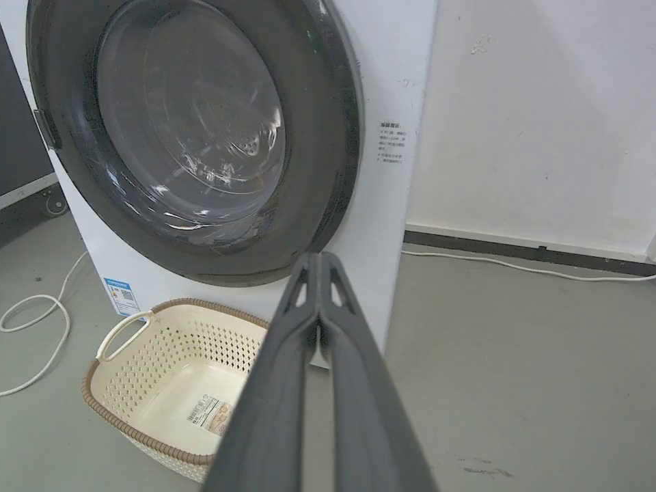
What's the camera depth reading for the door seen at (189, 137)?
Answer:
It's roughly 19.9 in from the lens.
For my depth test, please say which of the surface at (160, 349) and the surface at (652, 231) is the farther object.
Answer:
The surface at (652, 231), it's more distant.
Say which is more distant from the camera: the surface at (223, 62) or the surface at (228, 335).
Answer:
That would be the surface at (228, 335).
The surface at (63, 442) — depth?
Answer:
The surface at (63, 442) sits about 21.3 in away.
